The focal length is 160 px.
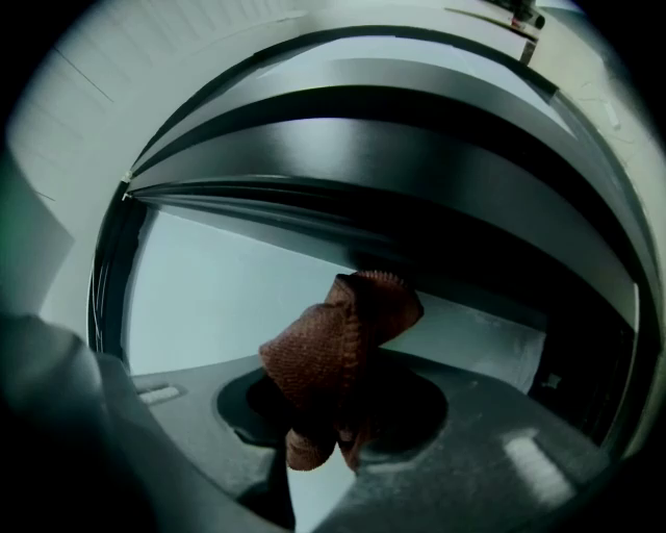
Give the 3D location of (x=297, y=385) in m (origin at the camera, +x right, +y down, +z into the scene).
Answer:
(-0.017, 0.056, 0.063)

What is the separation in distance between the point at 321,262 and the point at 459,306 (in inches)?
4.56

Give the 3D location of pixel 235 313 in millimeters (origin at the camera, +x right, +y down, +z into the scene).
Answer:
(-97, 46, 136)

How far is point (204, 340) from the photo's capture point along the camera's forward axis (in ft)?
0.453

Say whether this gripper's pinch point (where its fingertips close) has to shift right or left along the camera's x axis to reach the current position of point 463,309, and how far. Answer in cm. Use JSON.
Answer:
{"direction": "right", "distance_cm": 10.7}

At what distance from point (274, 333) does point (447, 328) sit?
0.459 feet

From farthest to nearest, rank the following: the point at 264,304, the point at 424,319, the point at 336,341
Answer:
the point at 264,304
the point at 424,319
the point at 336,341

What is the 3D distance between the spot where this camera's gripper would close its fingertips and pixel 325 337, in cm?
4.1

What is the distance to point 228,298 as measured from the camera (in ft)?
0.465

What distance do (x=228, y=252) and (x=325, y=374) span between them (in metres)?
0.157

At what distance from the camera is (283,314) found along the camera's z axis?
12.7 cm

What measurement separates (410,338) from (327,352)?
0.231ft

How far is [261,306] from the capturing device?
132mm

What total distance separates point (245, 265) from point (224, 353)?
0.308ft

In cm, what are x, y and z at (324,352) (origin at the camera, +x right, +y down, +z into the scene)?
(-0.5, 4.0, 6.8)

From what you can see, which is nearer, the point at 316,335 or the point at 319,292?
the point at 316,335

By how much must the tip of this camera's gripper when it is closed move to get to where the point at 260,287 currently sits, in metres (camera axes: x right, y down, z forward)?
(-0.061, -0.034, 0.030)

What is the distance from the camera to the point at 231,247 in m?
0.154

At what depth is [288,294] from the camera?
129mm

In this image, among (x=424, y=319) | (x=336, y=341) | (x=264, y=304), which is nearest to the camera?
(x=336, y=341)

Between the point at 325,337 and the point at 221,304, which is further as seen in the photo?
the point at 221,304

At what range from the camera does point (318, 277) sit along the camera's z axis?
127 millimetres

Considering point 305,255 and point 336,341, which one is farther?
point 305,255

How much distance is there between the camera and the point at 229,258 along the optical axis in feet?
0.496

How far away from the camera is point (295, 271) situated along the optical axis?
132 millimetres

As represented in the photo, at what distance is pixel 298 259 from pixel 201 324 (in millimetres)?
141

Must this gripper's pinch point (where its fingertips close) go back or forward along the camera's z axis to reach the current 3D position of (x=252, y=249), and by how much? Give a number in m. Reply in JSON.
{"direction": "forward", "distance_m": 0.040}
